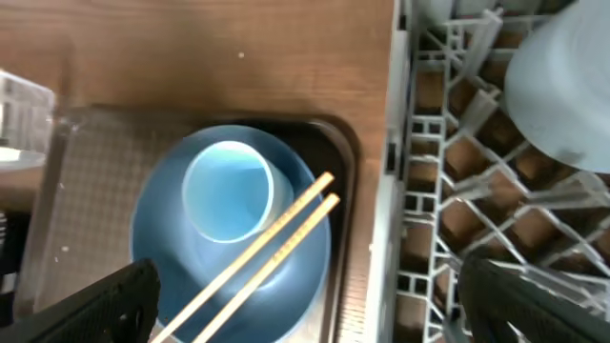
How far are the pincers' tips from the small light blue cup? 22.0 cm
